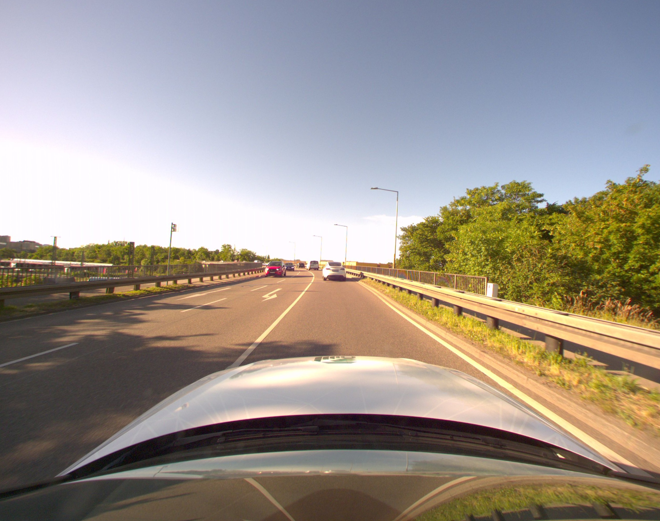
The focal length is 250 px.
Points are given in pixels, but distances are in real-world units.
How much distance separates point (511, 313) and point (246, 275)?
24410 mm

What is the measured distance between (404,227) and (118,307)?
2223 cm

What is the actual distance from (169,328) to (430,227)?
64.4ft

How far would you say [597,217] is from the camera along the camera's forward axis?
10.5m

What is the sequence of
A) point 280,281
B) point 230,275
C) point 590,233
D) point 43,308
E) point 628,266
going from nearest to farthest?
point 43,308
point 628,266
point 590,233
point 280,281
point 230,275

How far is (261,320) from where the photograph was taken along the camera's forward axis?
22.2 feet

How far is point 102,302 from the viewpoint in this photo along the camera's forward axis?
30.4ft

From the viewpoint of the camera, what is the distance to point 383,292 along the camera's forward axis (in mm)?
11801

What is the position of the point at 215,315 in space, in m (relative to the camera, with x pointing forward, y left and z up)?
(7.34, 3.30, -1.57)

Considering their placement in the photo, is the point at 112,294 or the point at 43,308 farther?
the point at 112,294

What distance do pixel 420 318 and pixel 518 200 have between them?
2255cm

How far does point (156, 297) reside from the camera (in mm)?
10905

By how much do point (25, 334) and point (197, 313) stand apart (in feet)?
11.0

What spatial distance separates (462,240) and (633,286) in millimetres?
6081

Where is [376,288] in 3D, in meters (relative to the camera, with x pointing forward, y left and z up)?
(13.90, -2.55, -1.52)

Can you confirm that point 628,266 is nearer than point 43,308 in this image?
No

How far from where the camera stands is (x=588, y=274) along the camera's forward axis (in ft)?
32.4

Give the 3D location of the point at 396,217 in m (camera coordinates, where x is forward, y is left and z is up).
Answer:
(24.36, -6.46, 4.09)

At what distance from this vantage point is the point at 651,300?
8334 millimetres

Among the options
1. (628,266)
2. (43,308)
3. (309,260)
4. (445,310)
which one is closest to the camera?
(445,310)

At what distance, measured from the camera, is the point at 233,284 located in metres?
17.7

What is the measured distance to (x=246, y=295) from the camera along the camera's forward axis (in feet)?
39.0

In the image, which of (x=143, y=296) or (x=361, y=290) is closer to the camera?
(x=143, y=296)
